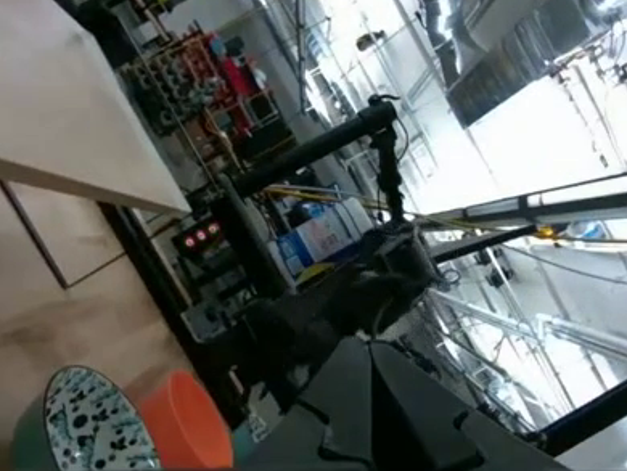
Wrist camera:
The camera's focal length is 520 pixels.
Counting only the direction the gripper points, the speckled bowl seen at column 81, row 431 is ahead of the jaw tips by 0.218 meters.
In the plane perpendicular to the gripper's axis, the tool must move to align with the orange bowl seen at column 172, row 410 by 0.159 meters to the left and 0.239 meters down.
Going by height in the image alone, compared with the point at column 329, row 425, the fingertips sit higher.
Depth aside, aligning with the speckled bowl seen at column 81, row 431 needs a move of 0.189 meters to the left and 0.182 meters down.
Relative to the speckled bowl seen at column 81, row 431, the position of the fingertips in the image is higher.
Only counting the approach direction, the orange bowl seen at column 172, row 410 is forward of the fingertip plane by 0.328 meters.
